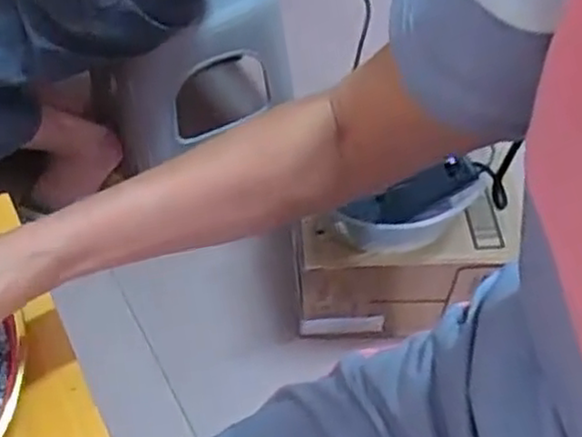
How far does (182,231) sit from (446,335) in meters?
0.230

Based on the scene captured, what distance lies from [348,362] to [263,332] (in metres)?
0.418

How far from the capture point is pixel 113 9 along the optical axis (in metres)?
0.796

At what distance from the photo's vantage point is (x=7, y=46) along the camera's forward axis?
0.739 m

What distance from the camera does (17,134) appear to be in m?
0.873

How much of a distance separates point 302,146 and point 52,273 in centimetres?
15.3

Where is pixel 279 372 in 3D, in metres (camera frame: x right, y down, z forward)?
(-0.021, 0.219, 0.982)

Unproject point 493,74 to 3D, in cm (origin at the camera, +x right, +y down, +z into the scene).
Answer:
(7.8, -5.7, 29.0)

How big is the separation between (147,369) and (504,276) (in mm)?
570

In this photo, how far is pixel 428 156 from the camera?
402 mm

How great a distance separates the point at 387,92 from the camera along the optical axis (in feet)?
1.258

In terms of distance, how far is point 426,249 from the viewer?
86.2 centimetres

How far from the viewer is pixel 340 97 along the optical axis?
15.47 inches

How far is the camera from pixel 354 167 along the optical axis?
403 millimetres

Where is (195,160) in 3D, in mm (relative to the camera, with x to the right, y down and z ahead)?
(-54, -32, 379)

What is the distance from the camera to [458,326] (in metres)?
0.514
